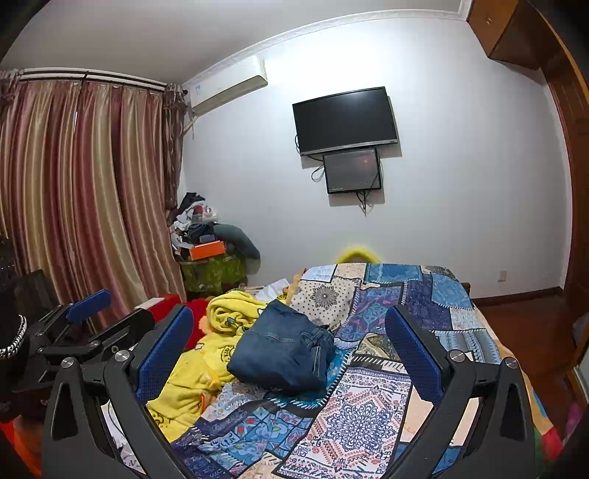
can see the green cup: N
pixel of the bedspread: (368, 416)
